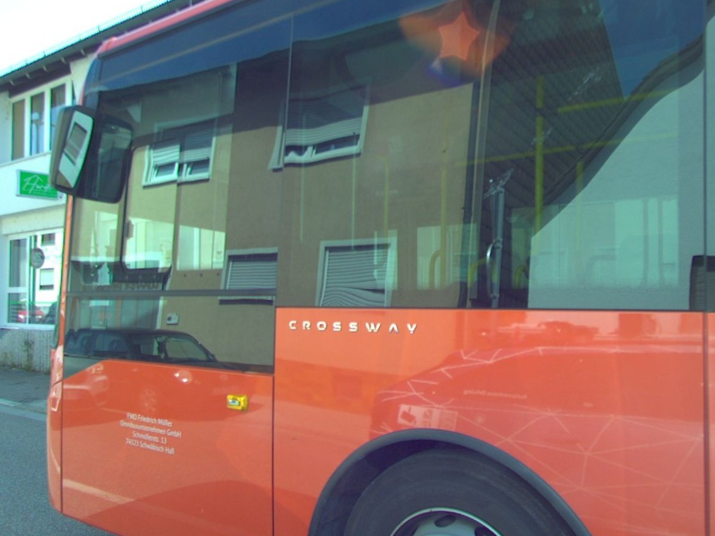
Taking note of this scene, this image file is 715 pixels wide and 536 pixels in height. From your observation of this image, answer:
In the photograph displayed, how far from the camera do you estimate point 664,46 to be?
6.07ft

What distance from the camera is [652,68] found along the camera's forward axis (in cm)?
172

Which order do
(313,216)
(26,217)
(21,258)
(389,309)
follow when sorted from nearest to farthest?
(389,309)
(313,216)
(26,217)
(21,258)

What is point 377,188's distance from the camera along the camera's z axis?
3134 mm

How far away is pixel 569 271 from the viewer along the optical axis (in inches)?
74.6

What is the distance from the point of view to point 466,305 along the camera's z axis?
6.83 feet

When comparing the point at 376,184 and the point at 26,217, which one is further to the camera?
the point at 26,217

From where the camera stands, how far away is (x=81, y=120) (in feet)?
10.6

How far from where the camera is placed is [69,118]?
3.11m

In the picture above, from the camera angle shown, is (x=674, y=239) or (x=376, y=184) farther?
(x=376, y=184)

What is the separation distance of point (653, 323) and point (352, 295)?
104 centimetres

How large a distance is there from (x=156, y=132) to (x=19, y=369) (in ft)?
37.1

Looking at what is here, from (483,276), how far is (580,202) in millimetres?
358

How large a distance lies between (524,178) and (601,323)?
50 centimetres

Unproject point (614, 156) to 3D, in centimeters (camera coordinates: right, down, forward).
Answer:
(74, -31, 185)

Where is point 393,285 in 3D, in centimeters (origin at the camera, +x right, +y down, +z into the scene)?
(13, 6, 224)

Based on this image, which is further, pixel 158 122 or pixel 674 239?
pixel 158 122

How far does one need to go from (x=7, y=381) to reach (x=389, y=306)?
11.9 metres

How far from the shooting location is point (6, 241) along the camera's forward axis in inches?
629

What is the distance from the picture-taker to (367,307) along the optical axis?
2292 millimetres

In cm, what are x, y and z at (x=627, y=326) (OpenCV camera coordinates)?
(73, 15, 174)

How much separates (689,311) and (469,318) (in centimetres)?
60

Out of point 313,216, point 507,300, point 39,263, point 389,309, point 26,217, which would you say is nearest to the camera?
point 507,300
